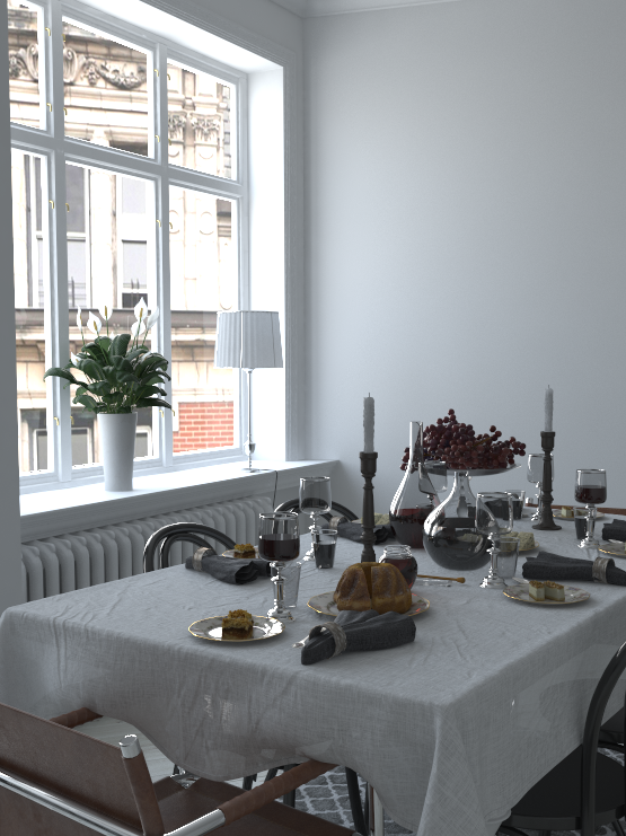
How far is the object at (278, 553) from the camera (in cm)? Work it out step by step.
Edges: (278, 512), (278, 619)
Real span ≈ 21.4 cm
Apparent span = 619 − 512 = 107 px
Focal length ≈ 1000 px
Distance = focal length × real span ÷ apparent span = 1000 × 21.4 ÷ 107 = 200.0 cm
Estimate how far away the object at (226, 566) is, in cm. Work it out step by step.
Edges: (187, 557), (268, 573)
Real span ≈ 19.9 cm
Apparent span = √((268 − 187)² + (573 − 557)²) = 83 px
Distance = focal length × real span ÷ apparent span = 1000 × 19.9 ÷ 83 = 239.8 cm
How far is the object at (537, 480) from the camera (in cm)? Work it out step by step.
Edges: (542, 454), (531, 522)
Real span ≈ 22.2 cm
Apparent span = √((542 − 531)² + (522 − 454)²) = 69 px
Distance = focal length × real span ÷ apparent span = 1000 × 22.2 ÷ 69 = 321.7 cm
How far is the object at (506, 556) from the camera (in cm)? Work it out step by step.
Edges: (510, 533), (507, 584)
Real span ≈ 12.1 cm
Apparent span = √((510 − 507)² + (584 − 533)²) = 51 px
Distance = focal length × real span ÷ apparent span = 1000 × 12.1 ÷ 51 = 237.3 cm
